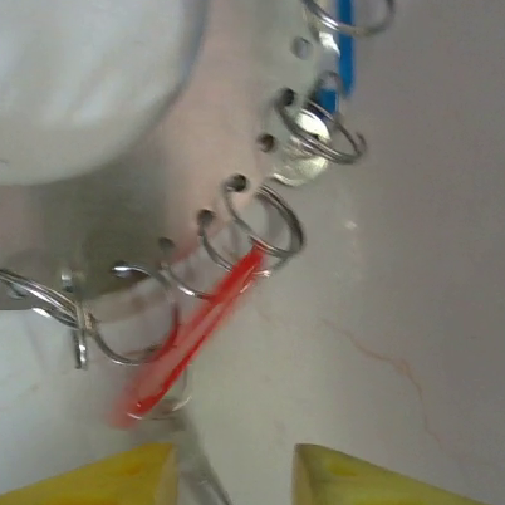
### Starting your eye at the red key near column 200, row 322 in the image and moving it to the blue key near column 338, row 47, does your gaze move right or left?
right

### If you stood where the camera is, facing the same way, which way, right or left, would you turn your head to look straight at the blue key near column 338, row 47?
right

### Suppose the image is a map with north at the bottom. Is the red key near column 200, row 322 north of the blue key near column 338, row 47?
yes

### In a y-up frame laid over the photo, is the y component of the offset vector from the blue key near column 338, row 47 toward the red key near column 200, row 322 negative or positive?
negative

